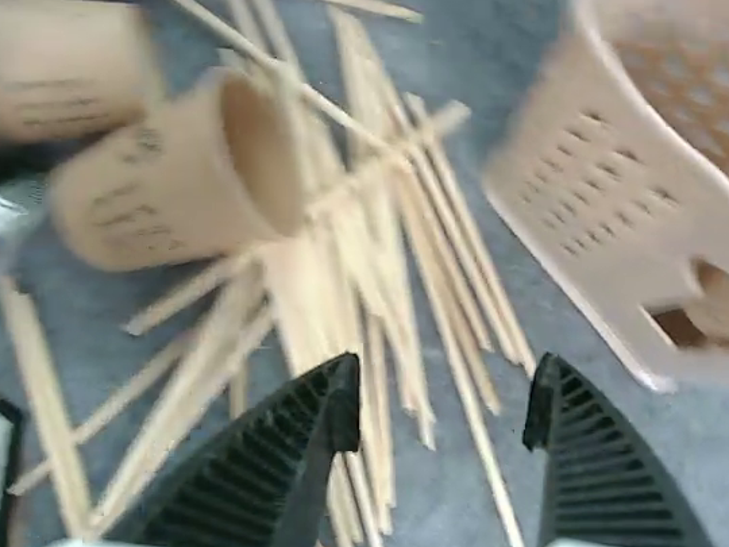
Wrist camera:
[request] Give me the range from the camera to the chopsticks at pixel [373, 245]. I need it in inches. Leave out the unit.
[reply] 11.9
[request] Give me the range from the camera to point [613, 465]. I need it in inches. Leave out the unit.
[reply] 3.6
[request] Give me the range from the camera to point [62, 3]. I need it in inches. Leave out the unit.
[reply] 10.5
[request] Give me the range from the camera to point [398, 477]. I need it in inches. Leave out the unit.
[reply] 11.3
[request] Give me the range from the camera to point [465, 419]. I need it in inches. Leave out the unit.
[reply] 11.5
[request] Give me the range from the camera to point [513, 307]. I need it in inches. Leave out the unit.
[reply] 11.8
